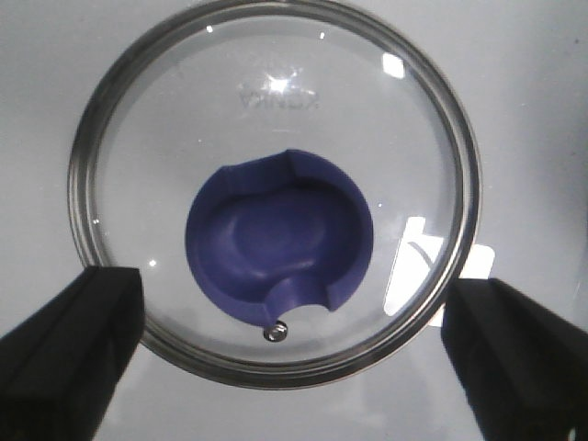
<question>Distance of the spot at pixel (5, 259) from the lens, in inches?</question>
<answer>around 8in</answer>
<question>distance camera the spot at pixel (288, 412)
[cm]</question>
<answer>around 22cm</answer>
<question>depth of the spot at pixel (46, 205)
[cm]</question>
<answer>around 19cm</answer>
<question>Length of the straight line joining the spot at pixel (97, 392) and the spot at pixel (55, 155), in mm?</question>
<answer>around 138mm</answer>
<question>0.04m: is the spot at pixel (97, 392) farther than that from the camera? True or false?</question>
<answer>true</answer>
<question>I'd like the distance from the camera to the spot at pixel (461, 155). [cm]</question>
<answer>around 19cm</answer>
